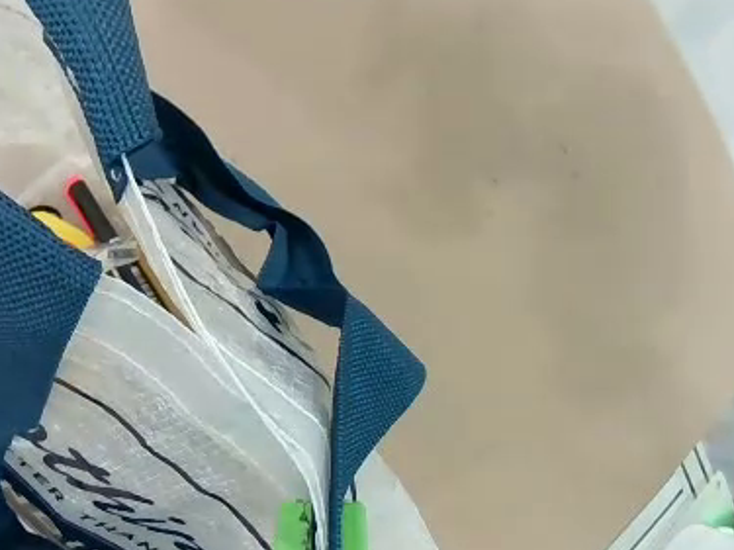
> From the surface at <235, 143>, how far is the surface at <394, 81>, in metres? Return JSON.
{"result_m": 0.134}
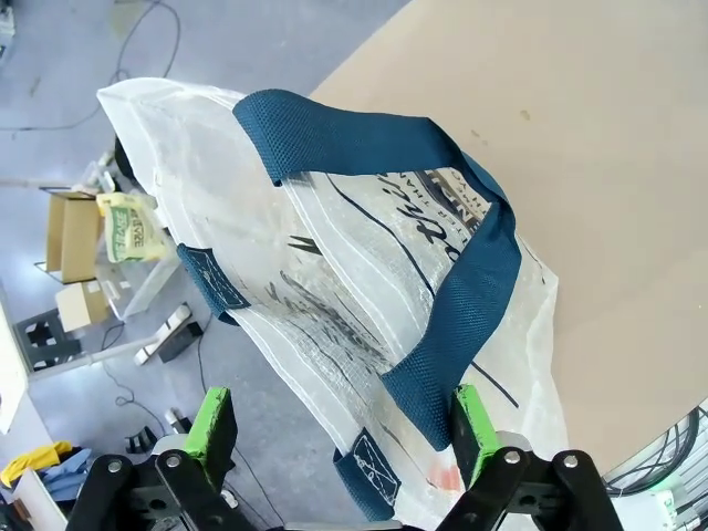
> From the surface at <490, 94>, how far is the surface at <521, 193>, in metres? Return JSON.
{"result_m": 0.113}
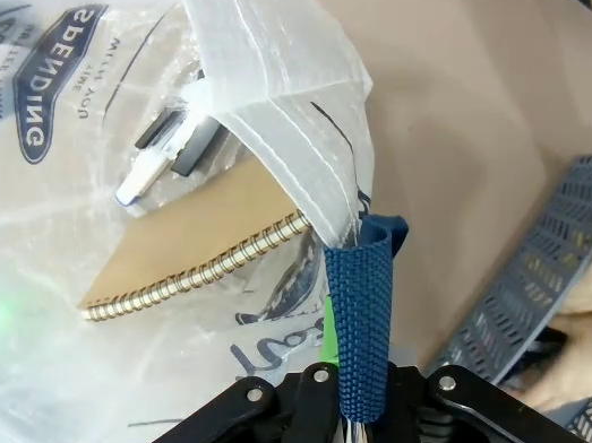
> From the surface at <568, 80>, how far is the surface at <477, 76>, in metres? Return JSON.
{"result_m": 0.094}
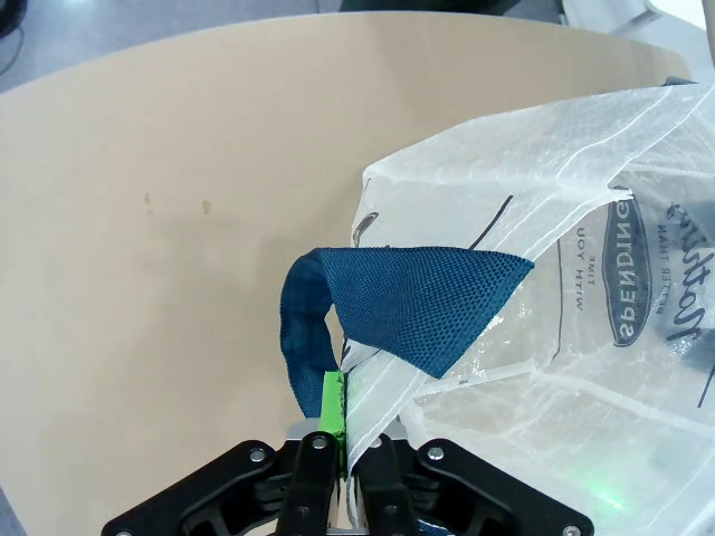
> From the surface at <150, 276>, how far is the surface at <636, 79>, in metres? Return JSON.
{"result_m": 0.725}
